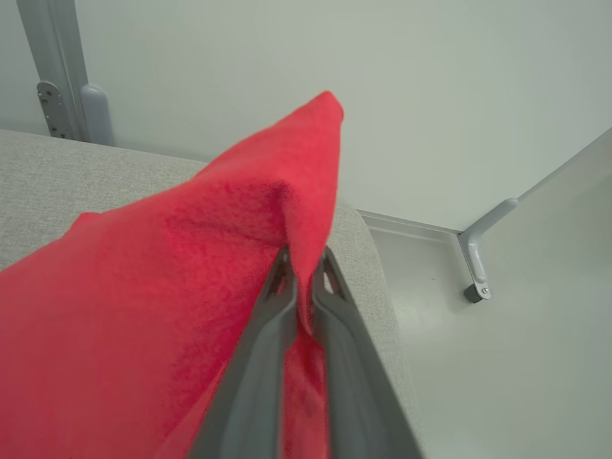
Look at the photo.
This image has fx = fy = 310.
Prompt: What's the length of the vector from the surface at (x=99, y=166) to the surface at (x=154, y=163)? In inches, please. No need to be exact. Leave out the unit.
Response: 2

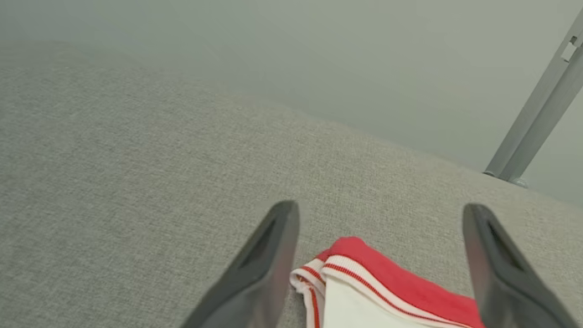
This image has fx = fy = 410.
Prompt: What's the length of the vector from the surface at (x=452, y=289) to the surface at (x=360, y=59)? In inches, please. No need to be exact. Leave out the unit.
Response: 20

